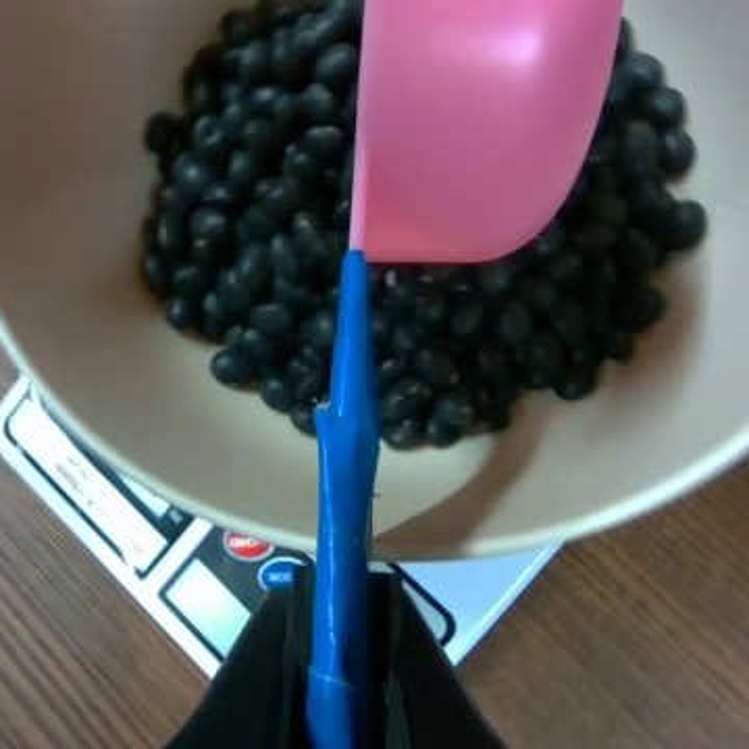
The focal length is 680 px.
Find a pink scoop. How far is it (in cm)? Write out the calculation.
Location: (481, 69)
Edges: (356, 131), (591, 131)
Span in the image = 591 - 356 = 235 px
Physical span ≈ 3.3 cm
Depth = focal length * physical span / span in the image = 680 * 3.3 / 235 = 9.5 cm
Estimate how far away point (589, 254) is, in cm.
15.3
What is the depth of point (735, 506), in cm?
18.8
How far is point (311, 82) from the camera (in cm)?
15.9
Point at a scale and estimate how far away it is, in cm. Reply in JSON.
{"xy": [198, 573], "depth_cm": 19.2}
